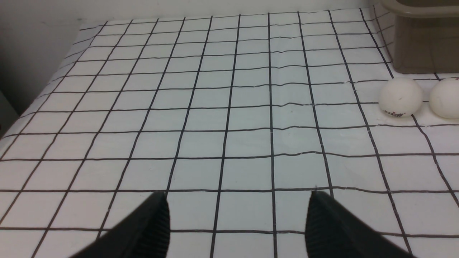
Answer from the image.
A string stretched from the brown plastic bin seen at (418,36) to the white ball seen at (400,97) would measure 3 inches.
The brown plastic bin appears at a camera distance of 13 inches.
